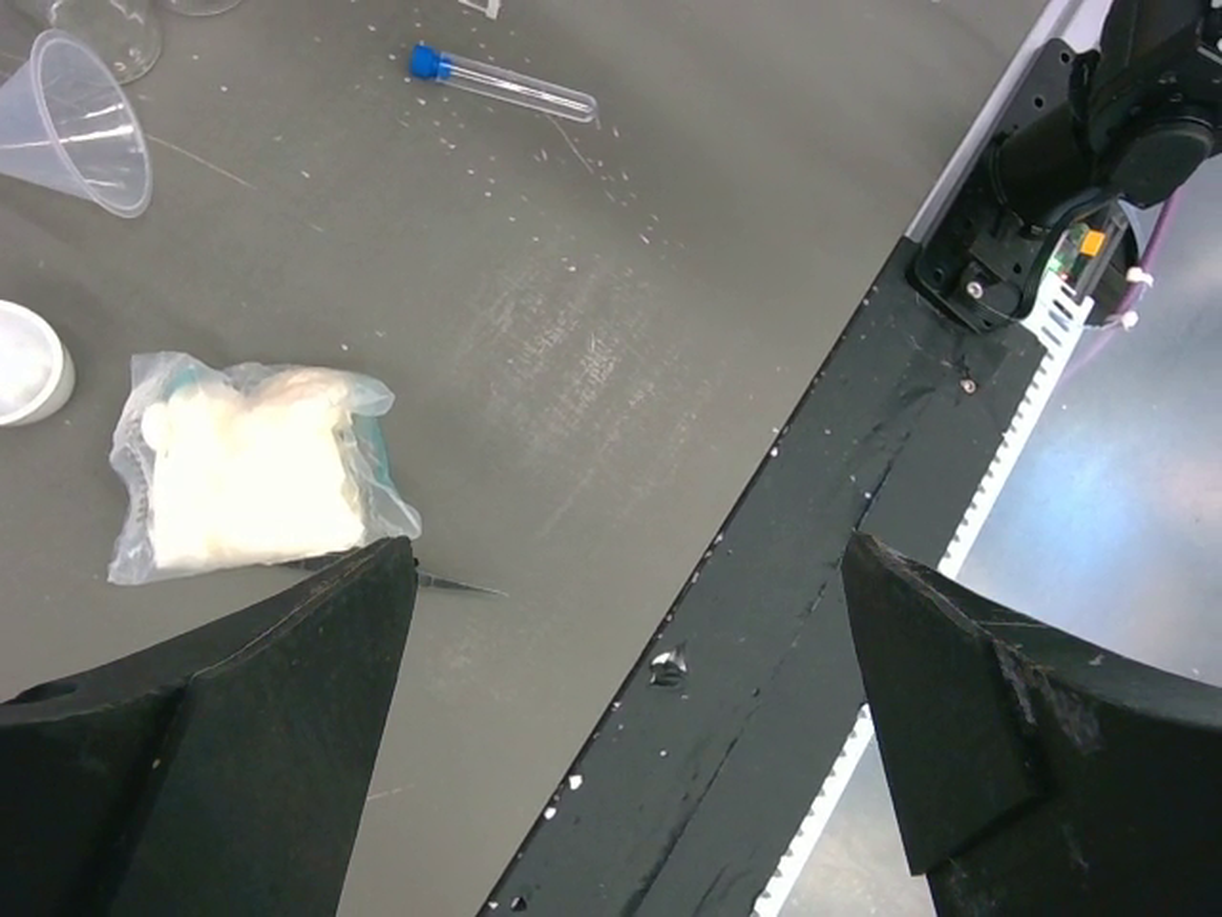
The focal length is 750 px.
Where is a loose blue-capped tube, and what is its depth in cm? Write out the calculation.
Location: (501, 81)
Edge pixels: (411, 59), (597, 110)
Size in pixels = sqrt((597 - 411)^2 + (110 - 59)^2) = 193 px
True size: about 9.0 cm
Distance from the camera = focal length * true size / size in pixels = 750 * 9.0 / 193 = 35.0 cm
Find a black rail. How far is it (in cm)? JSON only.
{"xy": [802, 631], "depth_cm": 37.6}
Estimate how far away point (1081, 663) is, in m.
0.083
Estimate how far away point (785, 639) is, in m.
0.373
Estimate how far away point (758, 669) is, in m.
0.367
